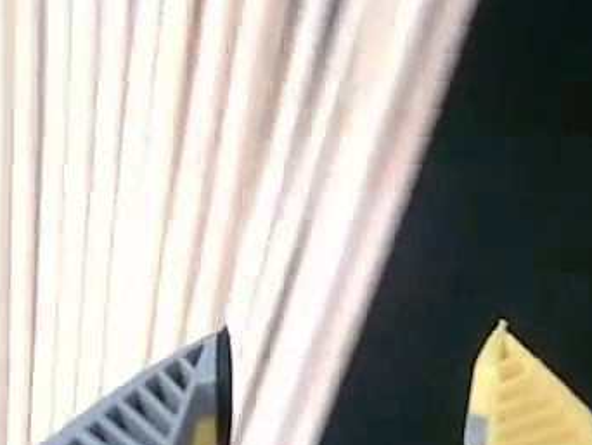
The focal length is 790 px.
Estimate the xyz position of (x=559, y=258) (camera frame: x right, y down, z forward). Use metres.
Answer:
(0.057, 0.008, 0.172)

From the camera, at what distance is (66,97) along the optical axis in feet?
0.542

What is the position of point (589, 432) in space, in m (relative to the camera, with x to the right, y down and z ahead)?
(0.040, 0.028, 0.108)

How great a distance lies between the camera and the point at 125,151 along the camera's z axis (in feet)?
0.548

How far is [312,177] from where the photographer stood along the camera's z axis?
0.547ft

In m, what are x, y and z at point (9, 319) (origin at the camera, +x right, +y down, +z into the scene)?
(-0.068, 0.023, 0.183)

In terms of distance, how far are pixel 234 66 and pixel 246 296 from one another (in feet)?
0.168

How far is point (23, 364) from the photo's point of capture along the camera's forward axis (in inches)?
7.32

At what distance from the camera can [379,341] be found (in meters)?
0.180

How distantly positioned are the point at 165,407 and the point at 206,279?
0.062 meters

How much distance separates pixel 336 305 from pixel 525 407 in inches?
2.60

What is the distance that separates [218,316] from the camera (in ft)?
0.586

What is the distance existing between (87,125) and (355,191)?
0.059 metres

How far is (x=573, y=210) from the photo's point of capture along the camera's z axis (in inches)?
6.65

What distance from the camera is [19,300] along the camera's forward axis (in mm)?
180

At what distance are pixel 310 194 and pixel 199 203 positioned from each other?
24 mm

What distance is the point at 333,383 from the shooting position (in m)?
0.183

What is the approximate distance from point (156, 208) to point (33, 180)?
28mm
